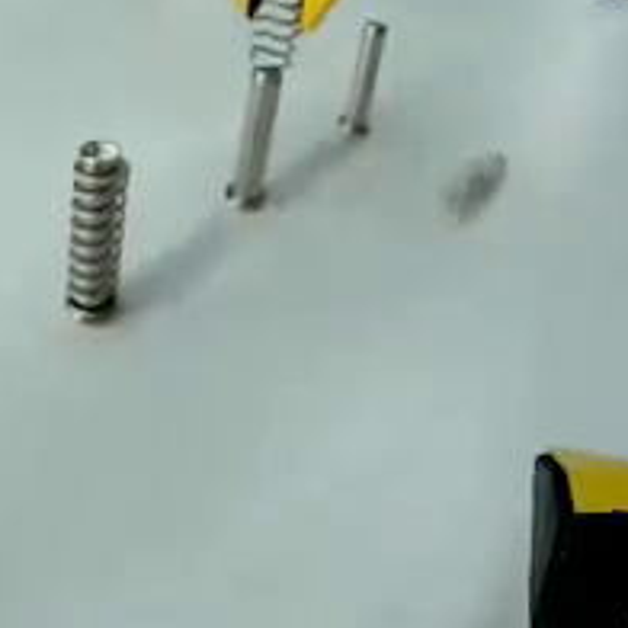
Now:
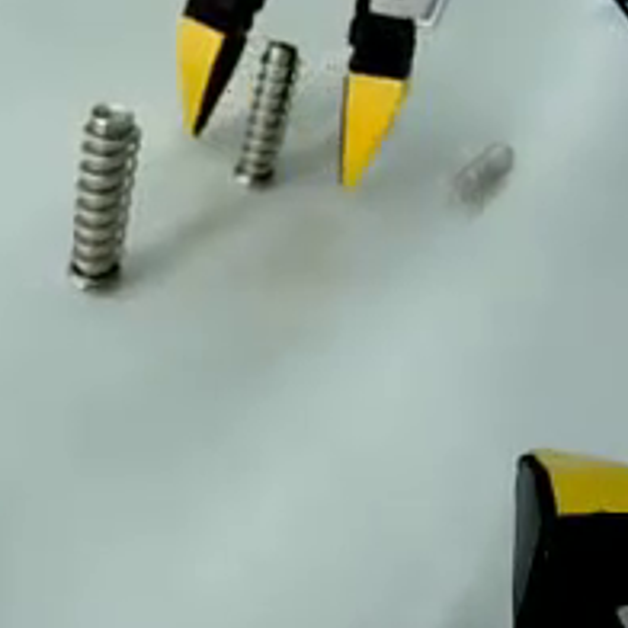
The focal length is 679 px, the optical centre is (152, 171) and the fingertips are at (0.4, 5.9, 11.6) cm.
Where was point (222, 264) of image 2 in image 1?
[218, 289]
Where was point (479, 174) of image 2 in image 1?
[469, 184]
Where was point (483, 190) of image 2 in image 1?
[475, 200]
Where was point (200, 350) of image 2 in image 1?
[197, 377]
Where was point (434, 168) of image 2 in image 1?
[424, 181]
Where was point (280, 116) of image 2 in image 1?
[267, 140]
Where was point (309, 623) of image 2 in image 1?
out of view
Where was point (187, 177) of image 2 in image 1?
[178, 205]
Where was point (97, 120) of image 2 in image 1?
[86, 158]
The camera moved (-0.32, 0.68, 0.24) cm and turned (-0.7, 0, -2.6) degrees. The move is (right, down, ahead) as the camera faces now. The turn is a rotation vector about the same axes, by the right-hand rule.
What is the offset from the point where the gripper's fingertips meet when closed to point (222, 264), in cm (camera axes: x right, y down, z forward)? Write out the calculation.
Same point in image 1: (218, 289)
Lens distortion: small
Corrected for the turn = (218, 289) rotated by (0.7, 0, 2.6) degrees = (213, 283)
Parallax in y = 283 - 264 = 19 px
Pixels from centre = 283 - 171 = 112 px
Depth = (focal length · move down - pixels from centre · move ahead) / parallax = (679 · 0.68 - 112 · 0.24) / 19 = (461.72 - 26.88) / 19 = 434.84 / 19 = 22.9 cm
Right of the camera = (x - centre x) · depth / focal length = (222 - 152) · 22.9 / 679 = 2.4 cm
Down from the camera = (y - centre y) · depth / focal length = (264 - 171) · 22.9 / 679 = 3.1 cm
Offset = (right, down, depth) - fingertips = (2.4, 3.1, 22.9) - (0.4, 5.9, 11.6) = (2.0, -2.8, 11.3) cm
Between the fingers? no
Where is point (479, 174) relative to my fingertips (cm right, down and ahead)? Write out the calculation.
Same point in image 1: (469, 184)
Lens distortion: too large to triangulate
Depth ≈ 28.5 cm
Right of the camera ≈ 14.9 cm
Down from the camera ≈ 0.1 cm
Offset = (right, down, depth) - fingertips = (14.9, 0.1, 28.5) - (0.4, 5.9, 11.6) = (14.5, -5.8, 16.9) cm
Between the fingers? no
